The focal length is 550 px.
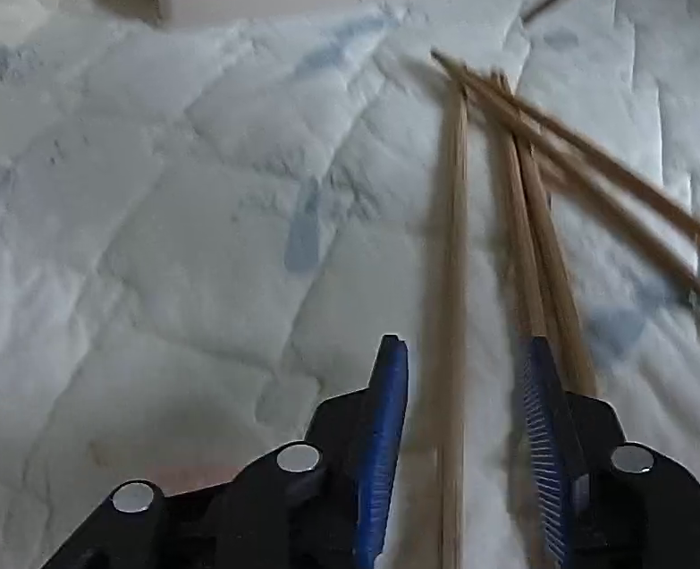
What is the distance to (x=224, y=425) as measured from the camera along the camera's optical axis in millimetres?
153

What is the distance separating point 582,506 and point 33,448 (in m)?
0.152

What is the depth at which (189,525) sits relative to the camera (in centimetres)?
7.8

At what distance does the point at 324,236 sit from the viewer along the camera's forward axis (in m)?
0.193

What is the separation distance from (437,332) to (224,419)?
7.1cm

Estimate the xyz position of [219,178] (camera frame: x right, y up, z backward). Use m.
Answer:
(-0.052, 0.040, -0.209)

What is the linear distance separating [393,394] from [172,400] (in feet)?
0.262

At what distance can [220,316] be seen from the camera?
17.4 centimetres

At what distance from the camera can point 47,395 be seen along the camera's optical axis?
0.154 m

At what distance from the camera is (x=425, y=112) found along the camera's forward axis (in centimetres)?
23.6

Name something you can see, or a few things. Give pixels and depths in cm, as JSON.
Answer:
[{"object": "white quilted mat", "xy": [58, 191], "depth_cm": 20.3}]

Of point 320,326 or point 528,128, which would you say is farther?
point 528,128

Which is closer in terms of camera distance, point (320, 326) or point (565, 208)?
point (320, 326)

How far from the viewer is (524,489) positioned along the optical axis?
14.2cm

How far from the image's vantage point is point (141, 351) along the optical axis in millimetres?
165

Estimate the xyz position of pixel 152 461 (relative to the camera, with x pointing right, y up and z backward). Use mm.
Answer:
(-58, -51, -145)

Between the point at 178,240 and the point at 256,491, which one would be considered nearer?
the point at 256,491
